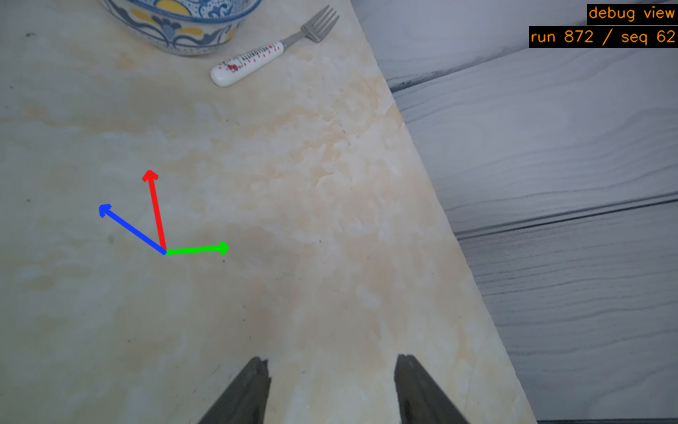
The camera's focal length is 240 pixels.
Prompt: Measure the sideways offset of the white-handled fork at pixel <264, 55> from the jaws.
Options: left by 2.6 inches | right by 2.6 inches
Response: left by 2.6 inches

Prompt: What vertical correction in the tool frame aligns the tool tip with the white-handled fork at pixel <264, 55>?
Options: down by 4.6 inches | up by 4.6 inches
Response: up by 4.6 inches

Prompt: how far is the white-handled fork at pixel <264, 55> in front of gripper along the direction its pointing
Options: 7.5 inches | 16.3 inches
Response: 7.5 inches

